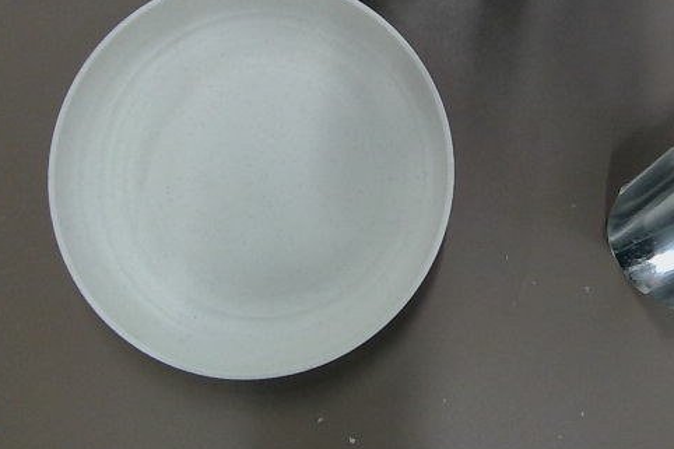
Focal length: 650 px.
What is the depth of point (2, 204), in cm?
34.7
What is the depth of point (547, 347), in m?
0.33
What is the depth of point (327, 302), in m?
0.33
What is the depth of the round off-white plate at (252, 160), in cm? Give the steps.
Real size ≈ 20.0 cm
Edges: (49, 176), (452, 176)
Size in pixels = 452 - 49 = 403 px
Depth = focal length · real size / size in pixels = 650 · 20.0 / 403 = 32.3 cm
